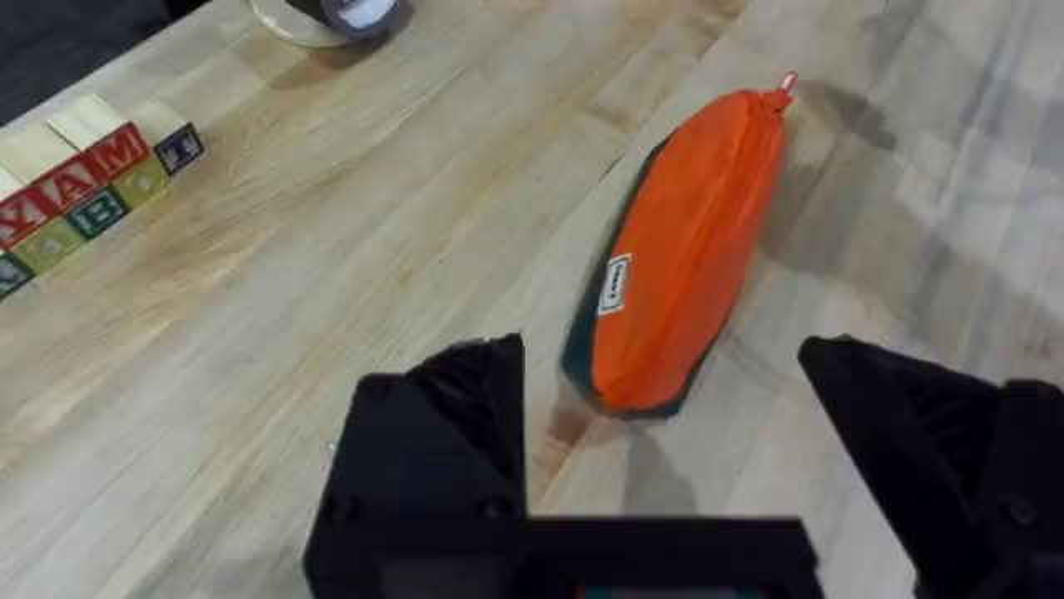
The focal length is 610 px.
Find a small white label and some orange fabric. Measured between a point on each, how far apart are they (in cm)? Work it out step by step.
Small white label: pixel (610, 298), depth: about 35.8 cm
Orange fabric: pixel (695, 213), depth: about 33.8 cm
Difference across the image: about 6.5 cm
Depth difference = 35.8 - 33.8 = 2.0 cm
Total distance = sqrt(difference across the image^2 + depth difference^2) = sqrt(6.5^2 + 2.0^2) = 6.8 cm
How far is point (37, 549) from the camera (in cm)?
28.9
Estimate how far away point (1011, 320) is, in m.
0.45
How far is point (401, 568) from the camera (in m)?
0.10
